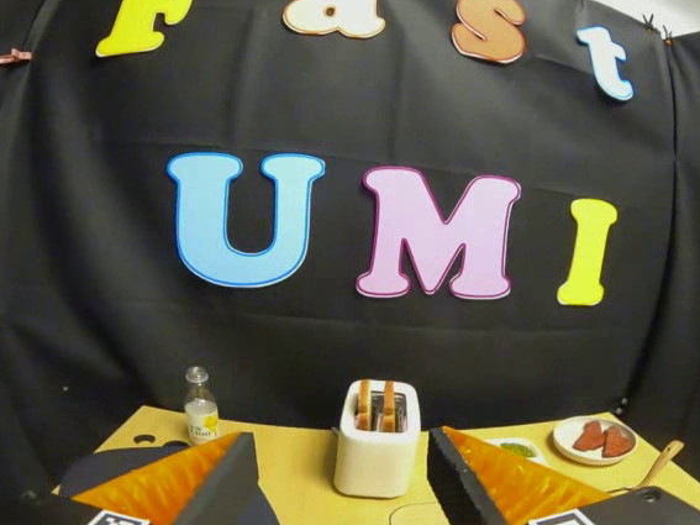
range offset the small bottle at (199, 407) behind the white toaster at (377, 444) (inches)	4.9
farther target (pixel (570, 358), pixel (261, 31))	pixel (570, 358)
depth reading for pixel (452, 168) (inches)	31.2
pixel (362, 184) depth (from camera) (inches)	31.2
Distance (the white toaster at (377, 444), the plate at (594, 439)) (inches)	21.1
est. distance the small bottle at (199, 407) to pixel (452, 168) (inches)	29.1
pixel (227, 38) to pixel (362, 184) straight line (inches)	19.6
